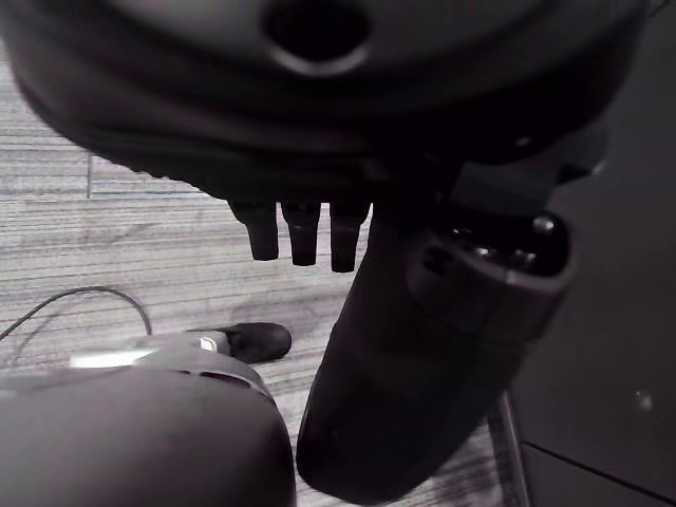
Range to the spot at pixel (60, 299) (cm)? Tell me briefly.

Close to 56.6 centimetres.

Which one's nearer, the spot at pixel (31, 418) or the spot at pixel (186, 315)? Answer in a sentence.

The spot at pixel (31, 418) is in front.

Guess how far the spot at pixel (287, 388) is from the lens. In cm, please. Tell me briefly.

Roughly 56.9 centimetres from the viewpoint.

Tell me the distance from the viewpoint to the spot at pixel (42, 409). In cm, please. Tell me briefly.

10.4 centimetres, roughly.

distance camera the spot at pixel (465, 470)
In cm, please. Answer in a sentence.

It's 61.3 centimetres away.

